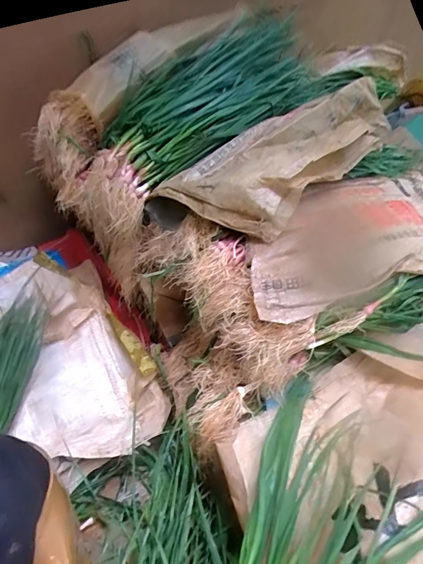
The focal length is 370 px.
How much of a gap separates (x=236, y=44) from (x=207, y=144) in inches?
8.97

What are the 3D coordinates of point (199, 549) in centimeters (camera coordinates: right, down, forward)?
(-1.8, 41.7, 57.6)

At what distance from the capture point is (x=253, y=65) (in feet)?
2.640

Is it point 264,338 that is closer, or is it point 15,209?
point 264,338

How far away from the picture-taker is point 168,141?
753 mm

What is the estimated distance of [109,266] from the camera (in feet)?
3.068

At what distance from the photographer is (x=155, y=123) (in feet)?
2.484

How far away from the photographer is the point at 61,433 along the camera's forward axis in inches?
28.49

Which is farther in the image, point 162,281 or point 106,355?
point 106,355

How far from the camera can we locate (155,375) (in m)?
0.797

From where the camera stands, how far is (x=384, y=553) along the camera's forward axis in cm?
42.9

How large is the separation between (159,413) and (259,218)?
0.449m

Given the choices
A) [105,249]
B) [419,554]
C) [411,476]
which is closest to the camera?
[419,554]

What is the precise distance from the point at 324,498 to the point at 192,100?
0.753 metres

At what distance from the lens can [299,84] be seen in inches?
34.16

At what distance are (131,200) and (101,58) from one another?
28.5cm

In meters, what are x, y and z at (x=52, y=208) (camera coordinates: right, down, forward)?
(-0.449, -0.206, 1.042)

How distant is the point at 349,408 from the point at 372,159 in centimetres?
54.0

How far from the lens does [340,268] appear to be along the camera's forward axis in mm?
603

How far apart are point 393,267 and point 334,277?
0.107m

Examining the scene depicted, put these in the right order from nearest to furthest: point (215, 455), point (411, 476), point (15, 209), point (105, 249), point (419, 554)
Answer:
point (419, 554), point (411, 476), point (215, 455), point (105, 249), point (15, 209)

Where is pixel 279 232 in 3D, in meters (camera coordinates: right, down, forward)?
(0.113, -0.083, 0.616)

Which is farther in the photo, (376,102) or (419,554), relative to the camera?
(376,102)
